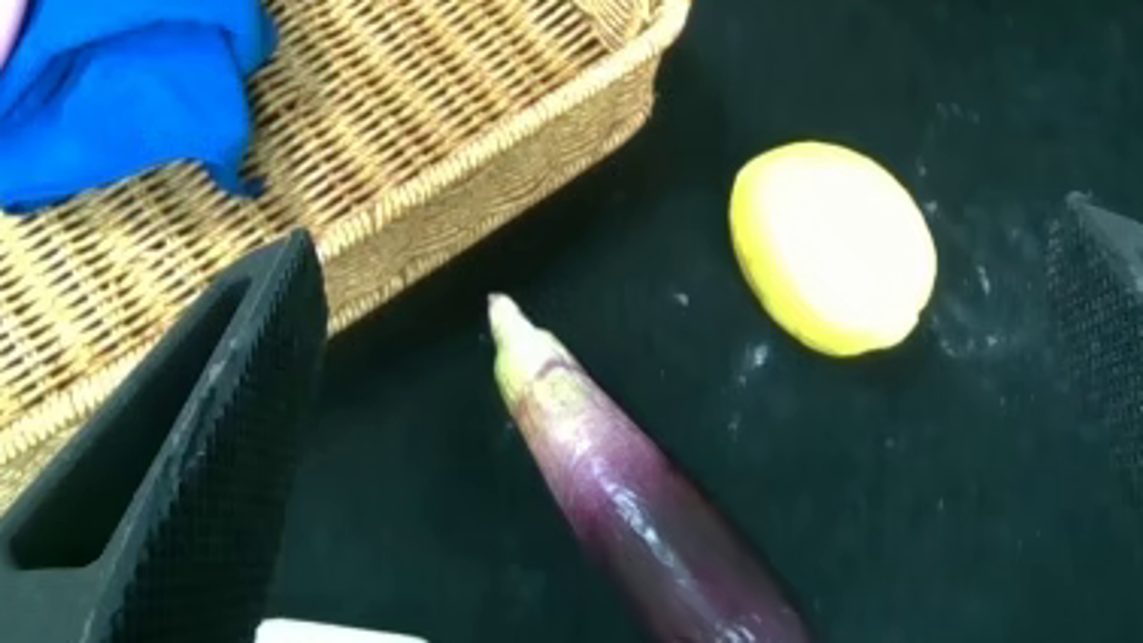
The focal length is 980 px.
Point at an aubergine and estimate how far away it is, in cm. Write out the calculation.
Location: (671, 544)
Opposite edges: (595, 557), (690, 482)
Size in the image = √((690 - 595)² + (557 - 482)²) = 121 px
Actual size ≈ 3.8 cm
Depth = focal length × actual size / size in the image = 980 × 3.8 / 121 = 30.8 cm
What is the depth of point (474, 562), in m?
0.327
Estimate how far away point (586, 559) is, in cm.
33.2
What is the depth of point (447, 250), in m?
0.356
